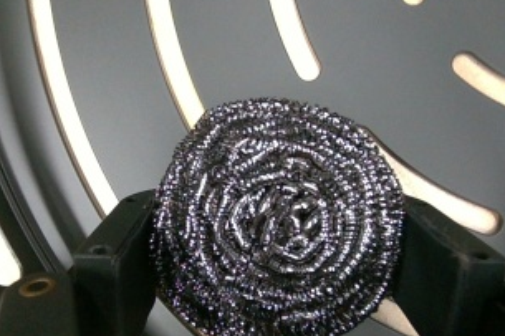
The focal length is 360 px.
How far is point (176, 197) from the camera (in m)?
0.070
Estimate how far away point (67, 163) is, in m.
0.122
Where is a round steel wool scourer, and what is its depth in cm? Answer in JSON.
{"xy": [280, 196], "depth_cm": 6.4}
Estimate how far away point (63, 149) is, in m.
0.122
